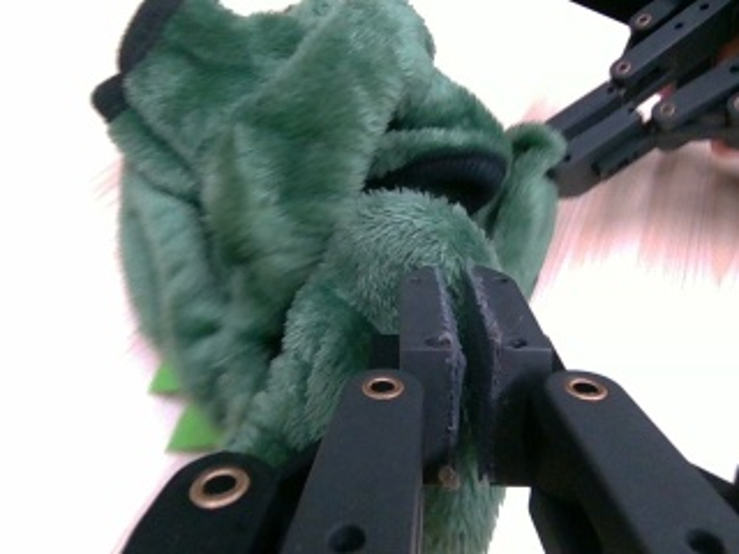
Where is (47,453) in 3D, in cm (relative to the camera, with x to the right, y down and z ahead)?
(-9.2, 5.1, 15.0)

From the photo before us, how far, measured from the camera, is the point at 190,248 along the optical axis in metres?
0.160

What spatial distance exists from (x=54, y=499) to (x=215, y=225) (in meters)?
0.088

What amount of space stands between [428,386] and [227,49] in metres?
0.132

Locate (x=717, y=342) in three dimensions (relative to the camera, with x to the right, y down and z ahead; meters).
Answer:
(0.147, 0.028, 0.199)

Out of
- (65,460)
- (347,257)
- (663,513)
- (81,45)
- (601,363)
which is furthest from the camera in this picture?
(81,45)

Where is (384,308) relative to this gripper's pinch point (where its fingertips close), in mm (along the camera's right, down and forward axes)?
(-15, 0, 2)

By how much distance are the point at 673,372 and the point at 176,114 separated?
203 millimetres

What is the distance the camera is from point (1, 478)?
14.6 cm

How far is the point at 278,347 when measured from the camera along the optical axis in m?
0.153

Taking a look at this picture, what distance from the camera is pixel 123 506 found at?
0.475 ft

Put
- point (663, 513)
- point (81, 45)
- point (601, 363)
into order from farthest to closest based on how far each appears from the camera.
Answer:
1. point (81, 45)
2. point (601, 363)
3. point (663, 513)

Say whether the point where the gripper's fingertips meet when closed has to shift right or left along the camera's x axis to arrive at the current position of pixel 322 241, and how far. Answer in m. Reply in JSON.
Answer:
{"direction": "left", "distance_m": 0.032}

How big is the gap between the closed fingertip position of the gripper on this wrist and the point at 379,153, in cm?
6.1

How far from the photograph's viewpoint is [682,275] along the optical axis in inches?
8.56

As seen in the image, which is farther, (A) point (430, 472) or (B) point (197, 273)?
(B) point (197, 273)

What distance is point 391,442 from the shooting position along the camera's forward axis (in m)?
0.061

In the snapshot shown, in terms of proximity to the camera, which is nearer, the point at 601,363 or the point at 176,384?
the point at 176,384

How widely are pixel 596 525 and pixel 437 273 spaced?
0.063 meters

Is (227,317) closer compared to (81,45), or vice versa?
(227,317)

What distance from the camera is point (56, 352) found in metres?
0.167

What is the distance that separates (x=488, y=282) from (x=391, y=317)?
0.024 meters

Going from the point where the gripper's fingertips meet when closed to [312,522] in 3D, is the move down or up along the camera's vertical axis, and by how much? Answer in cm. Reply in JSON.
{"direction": "down", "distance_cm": 1.7}

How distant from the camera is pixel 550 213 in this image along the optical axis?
6.84 inches

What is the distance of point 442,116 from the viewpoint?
0.156 meters

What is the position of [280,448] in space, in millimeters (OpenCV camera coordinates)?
(-20, 38, 113)

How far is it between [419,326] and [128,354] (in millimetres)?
122
